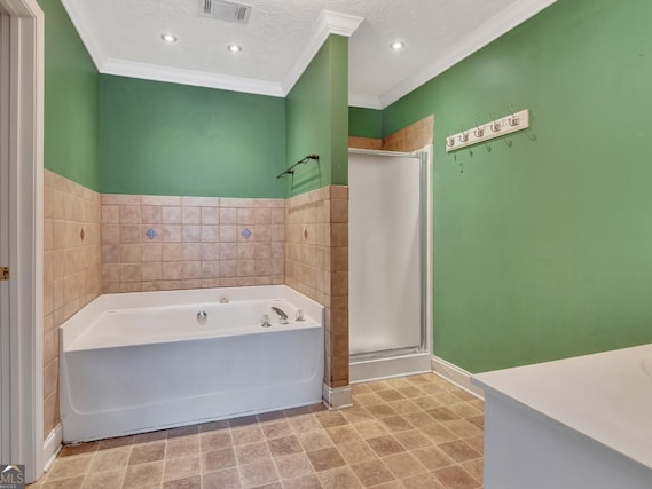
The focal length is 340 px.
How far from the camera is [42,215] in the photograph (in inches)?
66.7

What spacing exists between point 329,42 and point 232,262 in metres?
2.00

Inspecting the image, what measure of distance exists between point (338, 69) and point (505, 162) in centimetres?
126

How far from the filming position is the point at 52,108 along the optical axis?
1.84 m

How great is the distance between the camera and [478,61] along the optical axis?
8.02ft

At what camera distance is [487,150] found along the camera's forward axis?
2.38 meters

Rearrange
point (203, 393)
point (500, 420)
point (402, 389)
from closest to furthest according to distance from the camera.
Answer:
point (500, 420) → point (203, 393) → point (402, 389)

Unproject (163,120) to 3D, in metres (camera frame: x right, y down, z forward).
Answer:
(-1.44, -1.09, 3.01)

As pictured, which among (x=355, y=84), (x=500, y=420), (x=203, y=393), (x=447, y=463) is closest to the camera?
(x=500, y=420)

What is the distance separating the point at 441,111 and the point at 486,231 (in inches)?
42.1

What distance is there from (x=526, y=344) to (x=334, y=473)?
1.37 m

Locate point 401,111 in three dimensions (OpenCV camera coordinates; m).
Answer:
(0.72, -1.27, 3.31)

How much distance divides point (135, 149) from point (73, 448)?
2239 millimetres

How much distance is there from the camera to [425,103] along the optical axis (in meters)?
2.98

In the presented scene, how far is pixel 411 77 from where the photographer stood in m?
3.08

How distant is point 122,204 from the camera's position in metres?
2.91

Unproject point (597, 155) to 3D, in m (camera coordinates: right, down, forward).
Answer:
(1.35, -0.45, 1.75)

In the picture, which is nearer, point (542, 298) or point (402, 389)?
point (542, 298)

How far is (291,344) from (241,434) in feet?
1.98

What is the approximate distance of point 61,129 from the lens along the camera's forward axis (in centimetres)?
198

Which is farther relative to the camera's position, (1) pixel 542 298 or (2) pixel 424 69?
(2) pixel 424 69

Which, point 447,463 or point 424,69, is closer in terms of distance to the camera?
point 447,463

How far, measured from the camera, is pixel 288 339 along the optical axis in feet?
7.58
